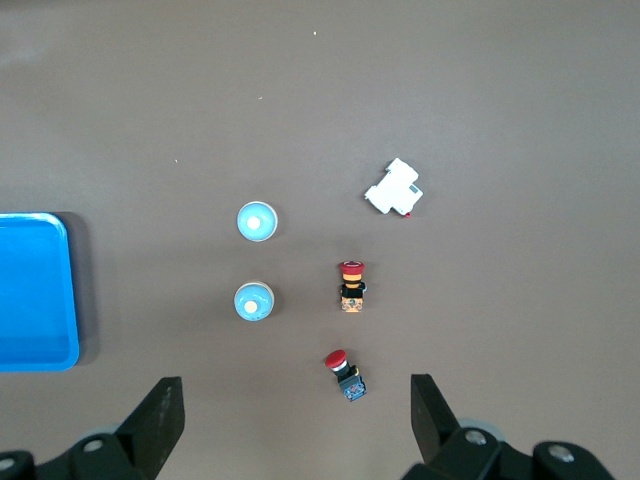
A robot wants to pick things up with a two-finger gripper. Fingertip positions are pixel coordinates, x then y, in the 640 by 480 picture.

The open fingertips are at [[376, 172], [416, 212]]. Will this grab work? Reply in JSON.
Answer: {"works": true}

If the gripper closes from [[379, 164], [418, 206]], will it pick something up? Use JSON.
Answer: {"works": true}

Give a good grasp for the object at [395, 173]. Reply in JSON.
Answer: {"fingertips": [[373, 176], [418, 206]]}

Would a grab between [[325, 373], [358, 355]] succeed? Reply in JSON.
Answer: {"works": true}

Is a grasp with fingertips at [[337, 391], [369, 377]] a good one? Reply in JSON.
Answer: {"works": true}

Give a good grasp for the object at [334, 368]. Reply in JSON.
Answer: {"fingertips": [[332, 380], [362, 363]]}

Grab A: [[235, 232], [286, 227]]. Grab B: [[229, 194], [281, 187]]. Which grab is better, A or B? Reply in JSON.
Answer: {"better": "A", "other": "misses"}

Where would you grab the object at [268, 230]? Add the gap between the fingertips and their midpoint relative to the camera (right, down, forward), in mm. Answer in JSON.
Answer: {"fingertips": [[250, 196], [268, 244]], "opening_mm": 79, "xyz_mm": [-99, -33, 610]}

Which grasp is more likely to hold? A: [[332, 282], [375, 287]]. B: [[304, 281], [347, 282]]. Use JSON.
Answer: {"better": "A", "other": "finger_hits_object"}

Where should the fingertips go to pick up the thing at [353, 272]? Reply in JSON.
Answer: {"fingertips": [[335, 284], [370, 284]]}

